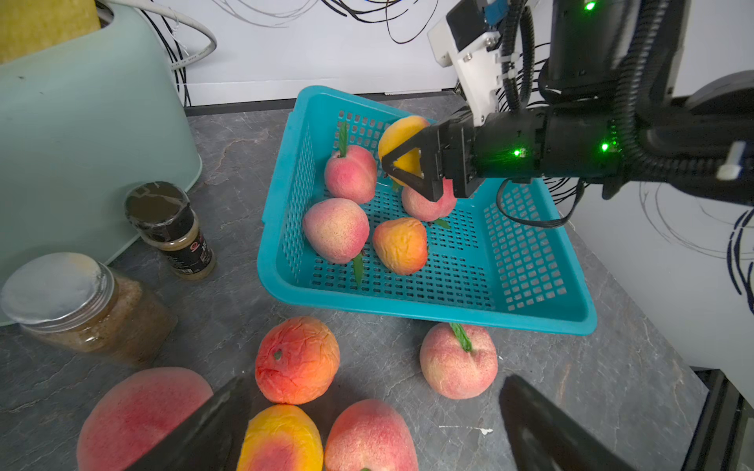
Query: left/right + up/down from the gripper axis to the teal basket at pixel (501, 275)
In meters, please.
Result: right 0.189 meters, down 0.136 meters
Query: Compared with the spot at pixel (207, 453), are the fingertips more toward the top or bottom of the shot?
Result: top
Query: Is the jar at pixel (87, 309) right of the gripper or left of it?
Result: left
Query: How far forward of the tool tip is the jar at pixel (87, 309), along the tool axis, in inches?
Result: 2.3 inches
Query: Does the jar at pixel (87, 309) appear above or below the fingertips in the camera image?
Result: above
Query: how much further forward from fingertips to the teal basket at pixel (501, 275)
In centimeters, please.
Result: 26.4 centimeters
